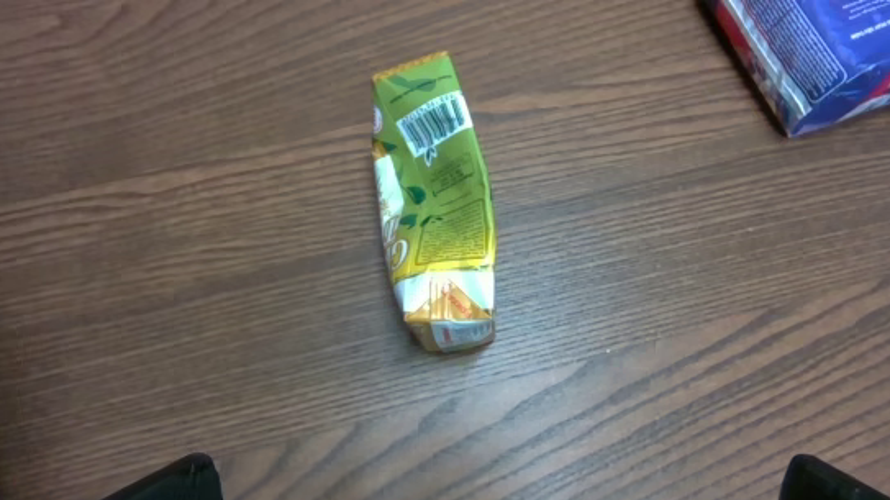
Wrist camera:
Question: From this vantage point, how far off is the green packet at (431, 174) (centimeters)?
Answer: 24.0 centimeters

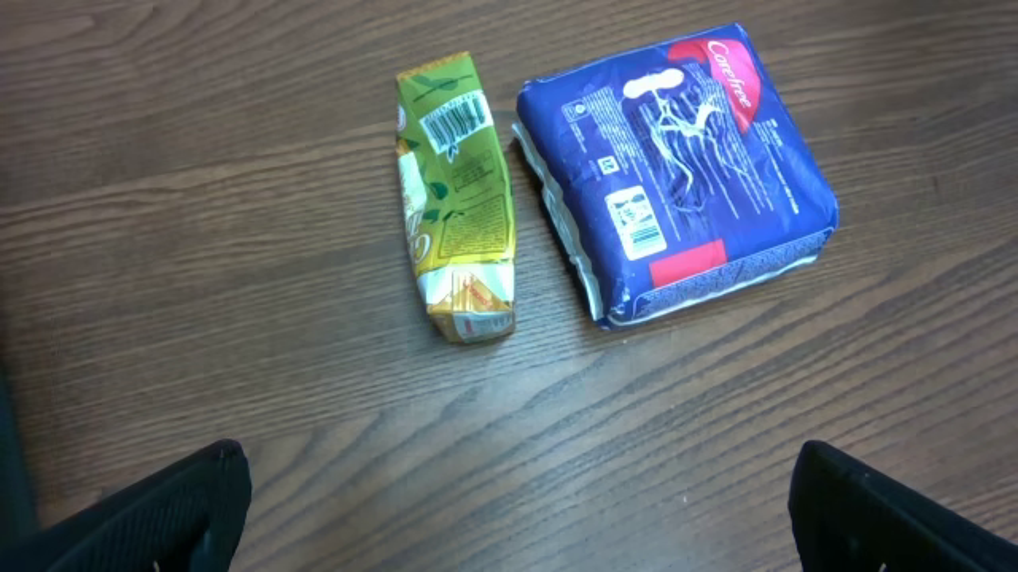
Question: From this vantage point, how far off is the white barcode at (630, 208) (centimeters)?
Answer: 23.6 centimeters

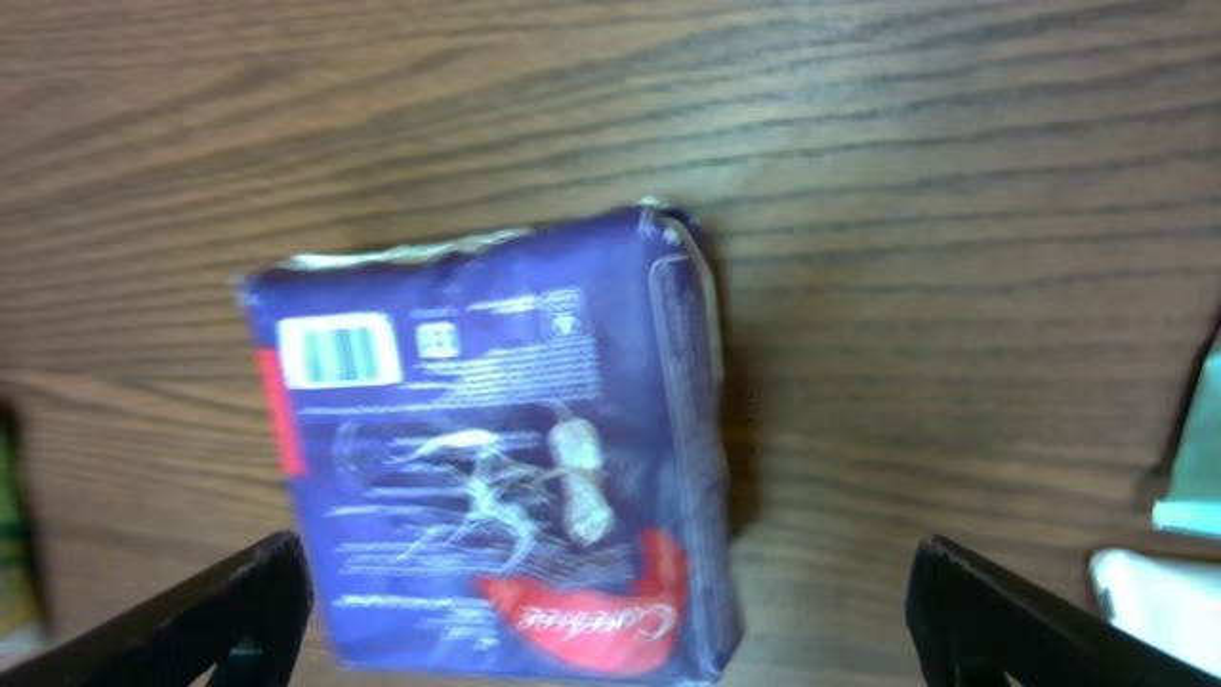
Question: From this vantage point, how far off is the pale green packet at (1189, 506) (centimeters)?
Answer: 16.7 centimeters

